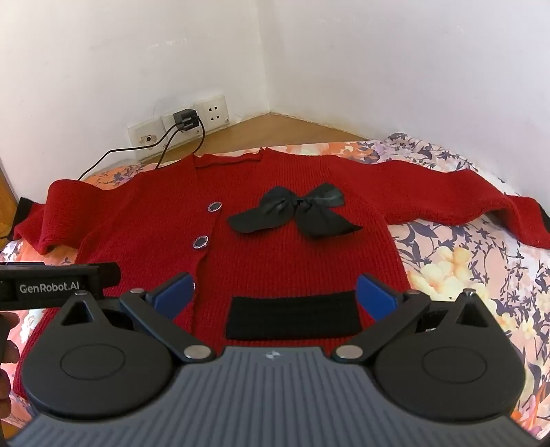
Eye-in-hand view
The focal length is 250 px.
Prompt: What distance is point x=334, y=239 from the camera at? Roughly is fine. Reply in plain English.
Response: The camera is 28 cm from point x=334, y=239.

Prompt: How far from the camera would you say point x=214, y=134 is? Roughly is fine. Reply in plain English.
Response: It's roughly 65 cm from the lens.

Prompt: the depth at point x=420, y=19? Roughly is fine. Reply in plain English.
Response: Roughly 28 cm from the viewpoint.

